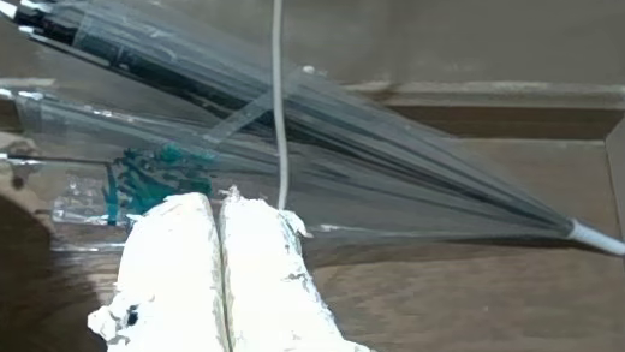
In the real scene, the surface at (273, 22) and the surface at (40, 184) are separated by 0.299 meters, point to point.
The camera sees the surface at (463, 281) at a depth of 0.794 meters.
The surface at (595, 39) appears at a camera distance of 0.764 meters.
